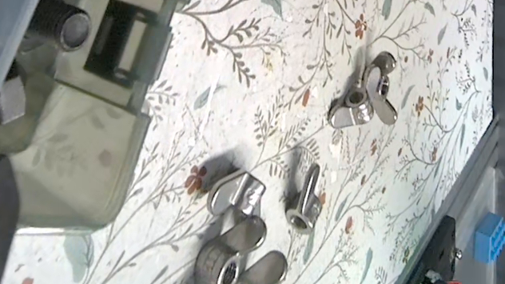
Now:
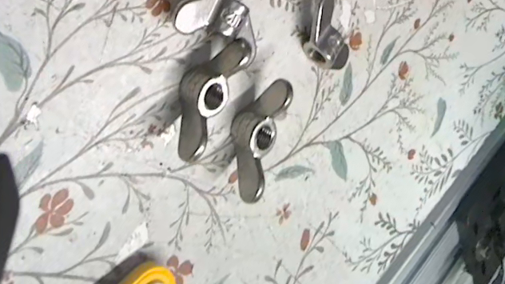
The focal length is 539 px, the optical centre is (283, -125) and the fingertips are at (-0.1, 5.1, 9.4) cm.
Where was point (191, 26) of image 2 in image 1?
[221, 206]
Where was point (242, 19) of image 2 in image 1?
[260, 197]
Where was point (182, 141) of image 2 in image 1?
out of view
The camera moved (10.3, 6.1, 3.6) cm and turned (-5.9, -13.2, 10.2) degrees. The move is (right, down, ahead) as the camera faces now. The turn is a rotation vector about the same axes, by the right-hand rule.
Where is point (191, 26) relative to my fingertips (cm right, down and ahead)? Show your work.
In image 1: (221, 206)
Lens distortion: small
Corrected for the turn = (221, 206) rotated by (5.9, 13.2, -10.2) degrees = (398, 132)
Shift in x = 398 - 191 = 207 px
Pixels from centre = 398 - 283 = 115 px
Depth = (focal length * move right - pixels from centre * move ahead) / shift = (539 * 10.3 - 115 * 3.6) / 207 = (5551.7 - 414) / 207 = 5137.7 / 207 = 24.8 cm
Right of the camera ≈ -4.2 cm
Down from the camera ≈ 6.5 cm
From the fingertips = (right, down, depth) - fingertips = (-4.2, 6.5, 24.8) - (-0.1, 5.1, 9.4) = (-4.1, 1.4, 15.4) cm
If I closed now, would that point be between the fingertips? no
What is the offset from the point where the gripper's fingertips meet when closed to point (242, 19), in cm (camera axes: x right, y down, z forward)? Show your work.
In image 1: (260, 197)
Lens distortion: small
Corrected for the turn = (260, 197) rotated by (5.9, 13.2, -10.2) degrees = (434, 122)
Shift in x = 434 - 242 = 192 px
Pixels from centre = 434 - 283 = 151 px
Depth = (focal length * move right - pixels from centre * move ahead) / shift = (539 * 10.3 - 151 * 3.6) / 192 = (5551.7 - 543.6) / 192 = 5008.1 / 192 = 26.1 cm
Right of the camera ≈ -2.0 cm
Down from the camera ≈ 6.5 cm
From the fingertips = (right, down, depth) - fingertips = (-2.0, 6.5, 26.1) - (-0.1, 5.1, 9.4) = (-1.9, 1.4, 16.7) cm
If I closed now, would that point be between the fingertips? no
